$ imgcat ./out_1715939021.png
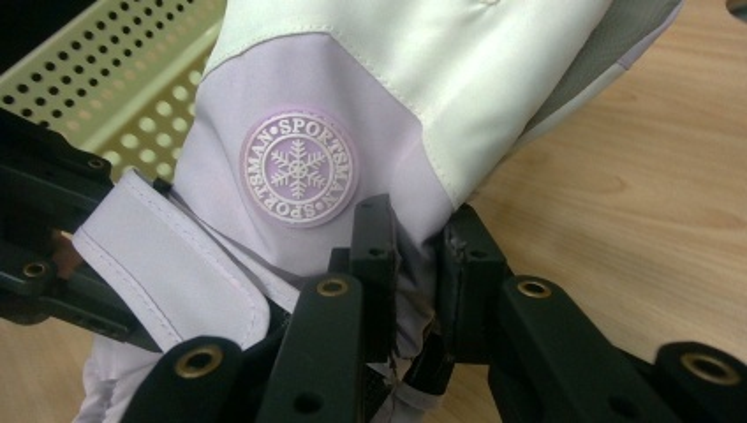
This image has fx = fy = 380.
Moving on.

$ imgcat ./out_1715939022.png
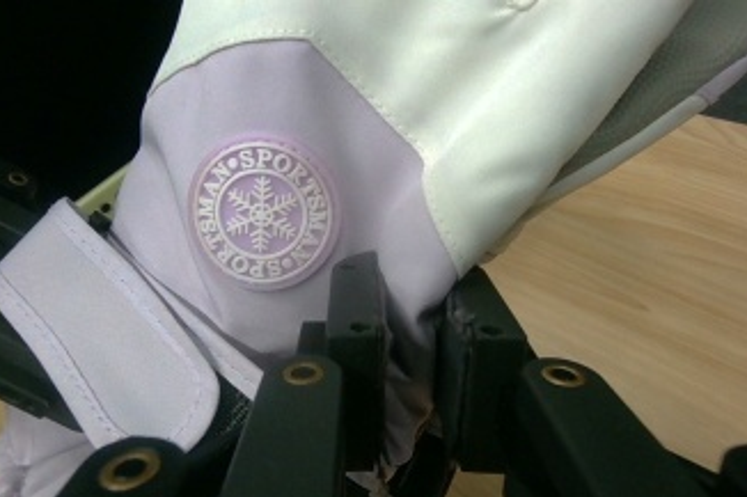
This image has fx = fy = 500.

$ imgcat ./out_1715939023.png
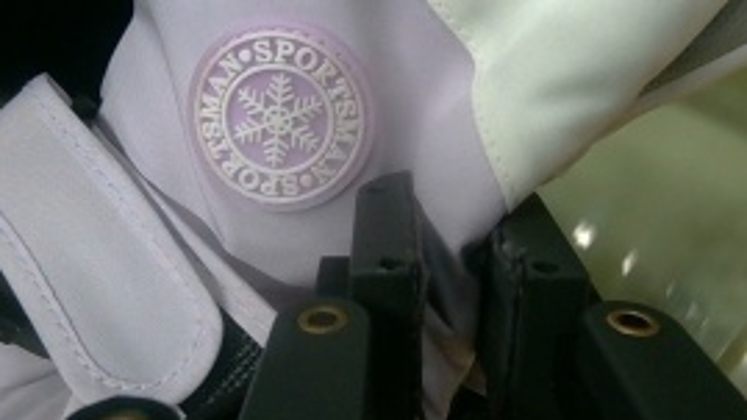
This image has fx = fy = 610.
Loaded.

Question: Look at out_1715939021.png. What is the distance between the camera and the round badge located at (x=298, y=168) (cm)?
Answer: 9.4

